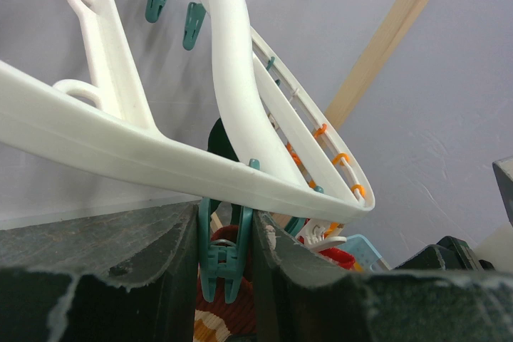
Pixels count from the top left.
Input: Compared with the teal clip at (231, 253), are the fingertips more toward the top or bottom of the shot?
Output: Top.
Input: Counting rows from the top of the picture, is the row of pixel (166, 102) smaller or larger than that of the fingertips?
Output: Smaller.
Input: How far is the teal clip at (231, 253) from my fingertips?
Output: 2.5 centimeters.
